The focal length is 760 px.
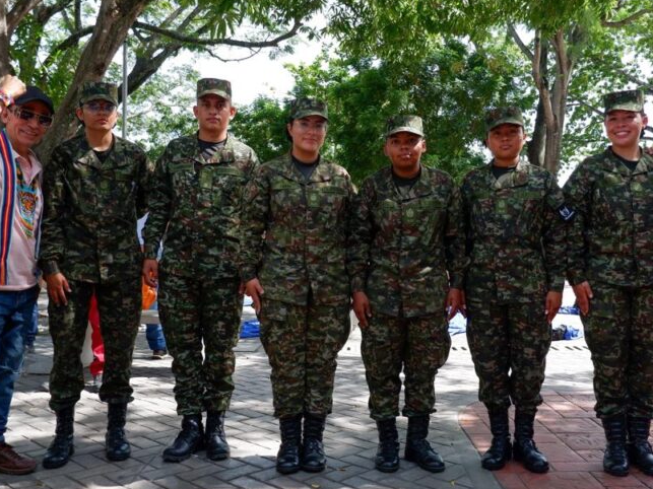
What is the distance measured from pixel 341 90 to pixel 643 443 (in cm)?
1585

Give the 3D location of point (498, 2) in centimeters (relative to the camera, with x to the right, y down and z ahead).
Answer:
(220, -311, 962)

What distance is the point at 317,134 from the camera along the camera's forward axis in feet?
14.4

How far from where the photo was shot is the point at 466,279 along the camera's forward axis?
14.4ft

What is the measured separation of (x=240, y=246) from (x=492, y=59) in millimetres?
15192

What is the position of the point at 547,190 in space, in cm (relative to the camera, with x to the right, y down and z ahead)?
(127, -31, 430)

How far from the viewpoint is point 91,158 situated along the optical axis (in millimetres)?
4373

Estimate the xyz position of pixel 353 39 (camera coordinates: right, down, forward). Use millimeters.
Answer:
(389, -2906, 10649)

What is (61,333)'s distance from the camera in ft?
14.3

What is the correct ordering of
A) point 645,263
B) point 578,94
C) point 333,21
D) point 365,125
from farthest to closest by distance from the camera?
point 578,94
point 365,125
point 333,21
point 645,263

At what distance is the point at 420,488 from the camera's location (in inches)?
158

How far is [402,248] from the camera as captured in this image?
4301 millimetres

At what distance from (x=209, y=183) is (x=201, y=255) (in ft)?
1.40

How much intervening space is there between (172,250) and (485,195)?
1.85m

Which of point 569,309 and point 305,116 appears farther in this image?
point 569,309

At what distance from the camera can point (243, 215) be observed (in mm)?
4400

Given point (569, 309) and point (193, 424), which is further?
point (569, 309)

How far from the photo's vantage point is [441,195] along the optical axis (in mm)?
4339

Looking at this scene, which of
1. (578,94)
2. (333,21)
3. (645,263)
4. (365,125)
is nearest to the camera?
(645,263)

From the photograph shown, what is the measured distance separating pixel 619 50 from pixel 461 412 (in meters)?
20.3

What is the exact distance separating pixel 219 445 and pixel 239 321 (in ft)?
2.40

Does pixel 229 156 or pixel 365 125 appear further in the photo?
pixel 365 125

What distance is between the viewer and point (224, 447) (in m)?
4.49
